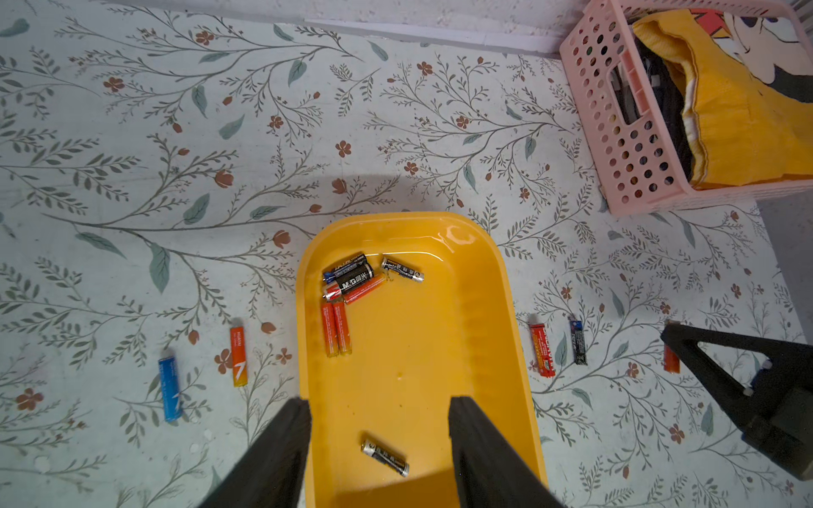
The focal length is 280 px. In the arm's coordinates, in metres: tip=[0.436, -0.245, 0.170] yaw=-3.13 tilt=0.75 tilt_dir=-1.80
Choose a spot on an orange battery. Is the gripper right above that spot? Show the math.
Orange battery: pixel (238, 339)
Spot straight below the gripper: (350, 363)
Gap right in the image ≈ -0.089 m
Gap up in the image ≈ 0.019 m
Image right, in the arm's axes = (cos(yaw), sin(yaw)) = (cos(-3.13), sin(-3.13)) = (-1.000, -0.012)
Image up, in the arm's axes = (-sin(yaw), cos(yaw)) = (0.012, -1.000)
Move = gap right * image right + gap up * image up = -0.089 * (-1.000, -0.012) + 0.019 * (0.012, -1.000) = (0.089, -0.018) m
New position = tip + move = (0.436, -0.245) + (0.089, -0.018) = (0.525, -0.263) m
Length of the move = sqrt(0.089^2 + (-0.018)^2) = 0.091 m
Lined up (within 0.02 m)? 0.091 >= 0.02, so no
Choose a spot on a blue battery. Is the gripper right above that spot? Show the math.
Blue battery: pixel (167, 367)
Spot straight below the gripper: (350, 363)
Gap right in the image ≈ -0.136 m
Gap up in the image ≈ 0.001 m
Image right, in the arm's axes = (cos(yaw), sin(yaw)) = (cos(-3.13), sin(-3.13)) = (-1.000, -0.012)
Image up, in the arm's axes = (-sin(yaw), cos(yaw)) = (0.012, -1.000)
Move = gap right * image right + gap up * image up = -0.136 * (-1.000, -0.012) + 0.001 * (0.012, -1.000) = (0.136, 0.001) m
New position = tip + move = (0.436, -0.245) + (0.136, 0.001) = (0.572, -0.244) m
Length of the move = sqrt(0.136^2 + 0.001^2) = 0.136 m
Lined up (within 0.02 m)? 0.136 >= 0.02, so no
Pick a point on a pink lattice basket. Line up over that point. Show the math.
Pink lattice basket: pixel (642, 177)
Spot straight below the gripper: (350, 363)
Gap right in the image ≈ 0.314 m
Gap up in the image ≈ 0.177 m
Image right, in the arm's axes = (cos(yaw), sin(yaw)) = (cos(-3.13), sin(-3.13)) = (-1.000, -0.012)
Image up, in the arm's axes = (-sin(yaw), cos(yaw)) = (0.012, -1.000)
Move = gap right * image right + gap up * image up = 0.314 * (-1.000, -0.012) + 0.177 * (0.012, -1.000) = (-0.312, -0.181) m
New position = tip + move = (0.436, -0.245) + (-0.312, -0.181) = (0.124, -0.426) m
Length of the move = sqrt((-0.312)^2 + (-0.181)^2) = 0.361 m
Lined up to begin with (within 0.02 m)? 0.361 >= 0.02, so no
